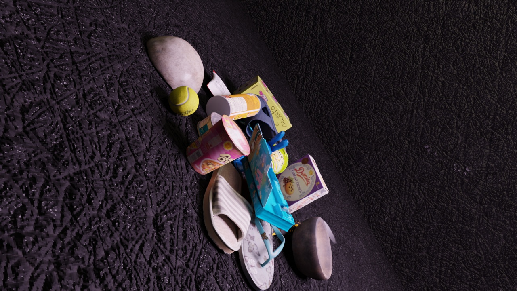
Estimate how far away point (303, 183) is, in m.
1.157
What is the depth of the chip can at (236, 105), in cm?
108.6
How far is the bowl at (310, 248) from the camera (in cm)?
99.3
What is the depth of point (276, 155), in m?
0.991
